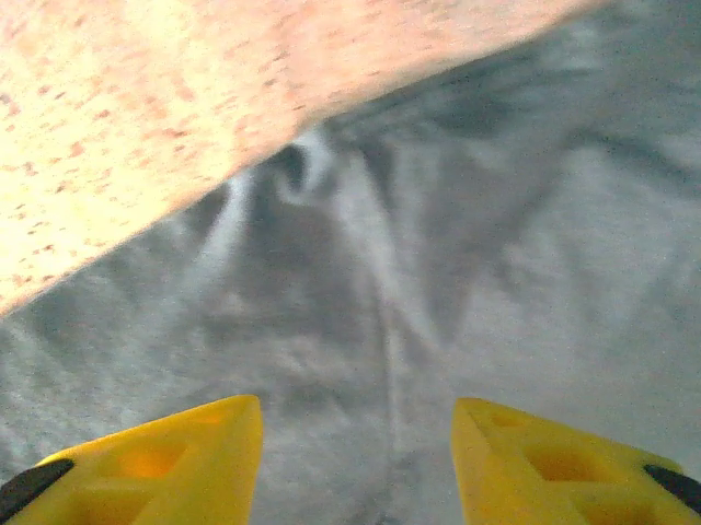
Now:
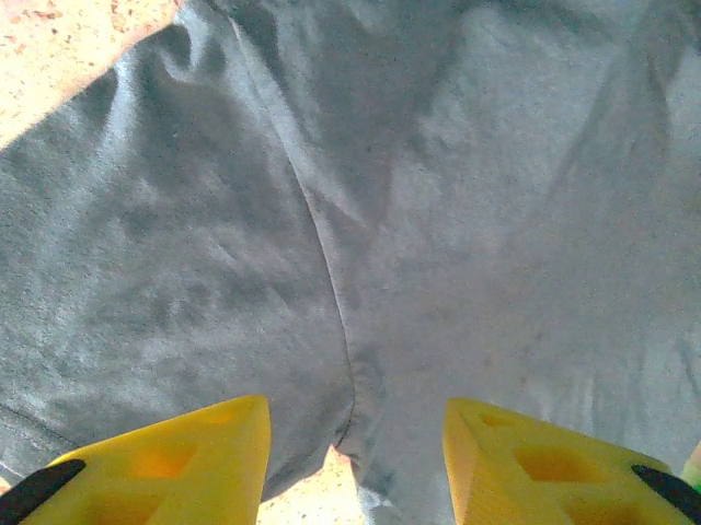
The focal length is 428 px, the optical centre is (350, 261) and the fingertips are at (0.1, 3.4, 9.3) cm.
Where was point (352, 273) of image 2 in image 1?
[411, 387]
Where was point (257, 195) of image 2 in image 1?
[338, 309]
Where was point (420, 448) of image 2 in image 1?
out of view
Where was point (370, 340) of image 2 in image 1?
[415, 450]
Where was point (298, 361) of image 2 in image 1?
[342, 465]
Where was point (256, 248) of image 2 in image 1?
[326, 359]
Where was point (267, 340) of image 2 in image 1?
[316, 445]
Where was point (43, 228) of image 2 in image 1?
[126, 331]
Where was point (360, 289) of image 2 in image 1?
[417, 402]
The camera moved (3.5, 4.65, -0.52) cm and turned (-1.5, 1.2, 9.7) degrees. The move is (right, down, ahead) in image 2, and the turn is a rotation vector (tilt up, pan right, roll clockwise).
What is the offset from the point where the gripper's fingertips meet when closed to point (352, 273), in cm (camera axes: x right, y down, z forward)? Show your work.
In image 1: (411, 387)
Lens distortion: small
With the camera's turn undone = (411, 387) rotated by (1.5, -1.2, -9.7) degrees = (421, 363)
Parallax in y = 363 - 273 = 90 px
Pixels from centre = 363 - 261 = 102 px
Depth = (focal length · move down - pixels from centre · move ahead) / parallax = (428 · 4.65 - 102 · (-0.52)) / 90 = (1990.2 - (-53.04)) / 90 = 2043.24 / 90 = 22.7 cm
Right of the camera = (x - centre x) · depth / focal length = (352 - 350) · 22.7 / 428 = 0.1 cm
Down from the camera = (y - centre y) · depth / focal length = (273 - 261) · 22.7 / 428 = 0.6 cm
Offset = (right, down, depth) - fingertips = (0.1, 0.6, 22.7) - (0.1, 3.4, 9.3) = (0.0, -2.8, 13.4) cm
Would closing now pinch that exact spot? no
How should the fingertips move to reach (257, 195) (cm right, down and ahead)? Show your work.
In image 1: (338, 309)
Lens distortion: small
With the camera's turn undone = (338, 309) rotated by (1.5, -1.2, -9.7) degrees = (336, 300)
Parallax in y = 300 - 195 = 105 px
Pixels from centre = 300 - 261 = 39 px
Depth = (focal length · move down - pixels from centre · move ahead) / parallax = (428 · 4.65 - 39 · (-0.52)) / 105 = (1990.2 - (-20.28)) / 105 = 2010.48 / 105 = 19.1 cm
Right of the camera = (x - centre x) · depth / focal length = (257 - 350) · 19.1 / 428 = -4.2 cm
Down from the camera = (y - centre y) · depth / focal length = (195 - 261) · 19.1 / 428 = -2.9 cm
Offset = (right, down, depth) - fingertips = (-4.2, -2.9, 19.1) - (0.1, 3.4, 9.3) = (-4.3, -6.3, 9.8) cm
Would closing now pinch that exact spot? no
